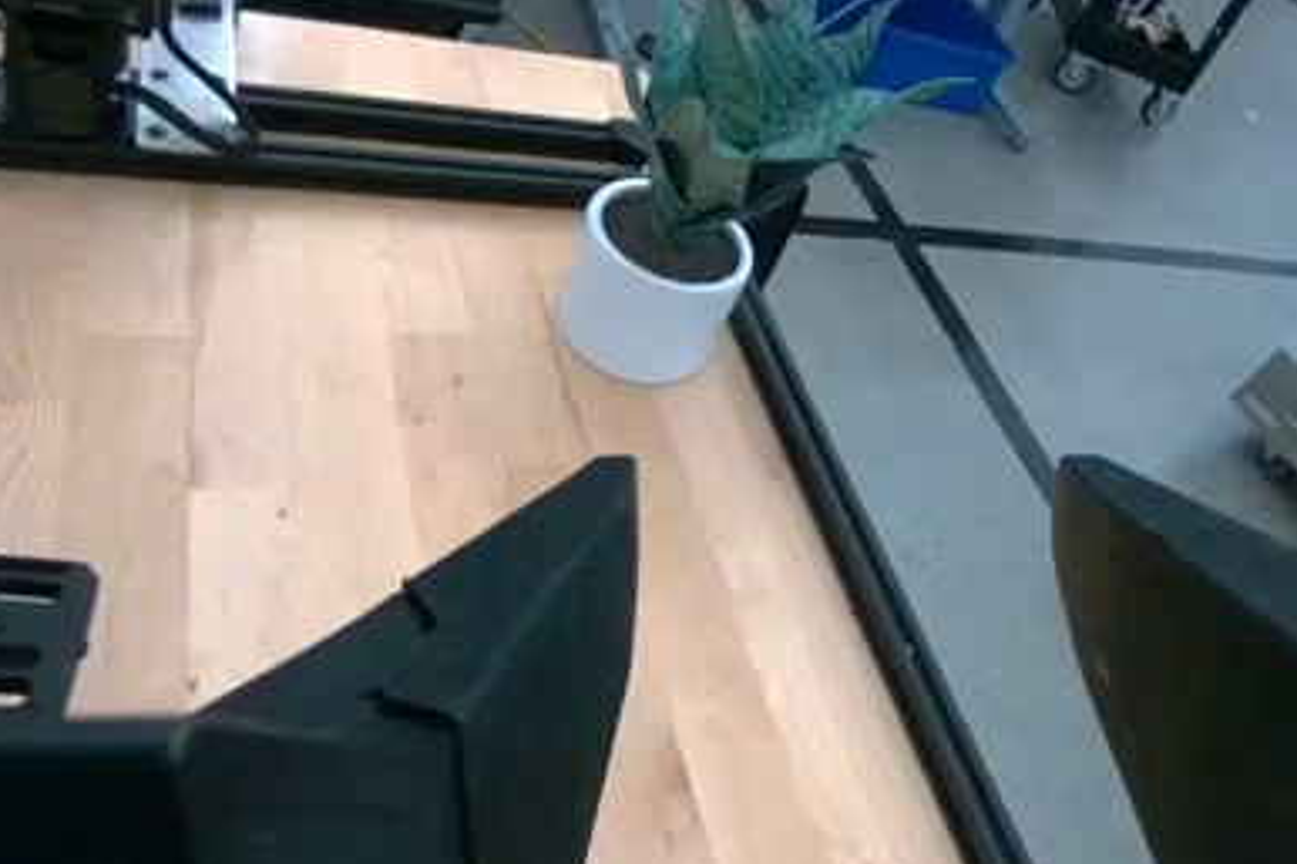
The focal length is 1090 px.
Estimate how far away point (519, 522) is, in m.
0.088
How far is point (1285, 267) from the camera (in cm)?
301.5
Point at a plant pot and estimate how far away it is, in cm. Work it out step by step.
Location: (640, 321)
Endpoints: (579, 254), (722, 323)
Span in the image = √((722 - 579)² + (323 - 254)²) = 159 px
Physical span ≈ 8.5 cm
Distance from the camera = focal length × physical span / span in the image = 1090 × 8.5 / 159 = 58.3 cm
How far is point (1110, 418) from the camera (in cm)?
220.6
